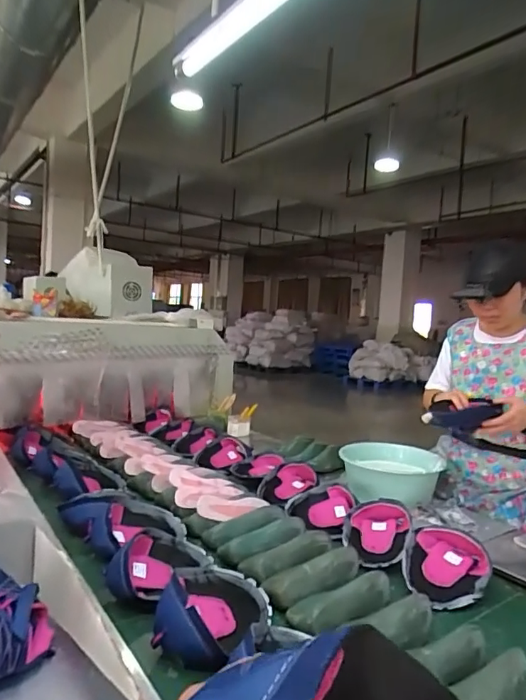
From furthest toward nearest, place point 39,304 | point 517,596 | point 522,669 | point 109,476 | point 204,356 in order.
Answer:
point 204,356 > point 39,304 > point 109,476 > point 517,596 > point 522,669

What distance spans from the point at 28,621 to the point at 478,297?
1.249 meters

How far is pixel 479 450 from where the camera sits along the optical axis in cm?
153.9

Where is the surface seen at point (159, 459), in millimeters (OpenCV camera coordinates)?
(-343, 364, 1662)

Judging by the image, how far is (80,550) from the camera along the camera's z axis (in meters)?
1.141

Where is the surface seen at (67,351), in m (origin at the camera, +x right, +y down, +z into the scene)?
(-0.799, 0.007, 2.045)

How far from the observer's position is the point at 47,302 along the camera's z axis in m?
2.053

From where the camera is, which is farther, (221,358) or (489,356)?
(221,358)

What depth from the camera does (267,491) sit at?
1.569m

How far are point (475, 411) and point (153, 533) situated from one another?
830 mm

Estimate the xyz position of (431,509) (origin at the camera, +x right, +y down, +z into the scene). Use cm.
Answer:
(46.9, 44.5, 139.7)

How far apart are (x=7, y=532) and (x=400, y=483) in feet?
3.344

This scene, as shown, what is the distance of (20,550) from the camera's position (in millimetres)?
863

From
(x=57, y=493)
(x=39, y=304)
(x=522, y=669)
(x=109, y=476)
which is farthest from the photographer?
(x=39, y=304)

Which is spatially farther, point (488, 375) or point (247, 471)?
point (247, 471)

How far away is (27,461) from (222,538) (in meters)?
0.919

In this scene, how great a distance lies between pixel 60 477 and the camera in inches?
57.28

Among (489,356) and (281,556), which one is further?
(489,356)

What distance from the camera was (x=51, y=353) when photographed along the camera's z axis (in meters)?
2.001

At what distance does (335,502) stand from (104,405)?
122.9cm

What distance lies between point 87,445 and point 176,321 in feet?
2.244

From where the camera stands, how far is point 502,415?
1.272 m

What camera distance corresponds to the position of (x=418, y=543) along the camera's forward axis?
1.143 meters
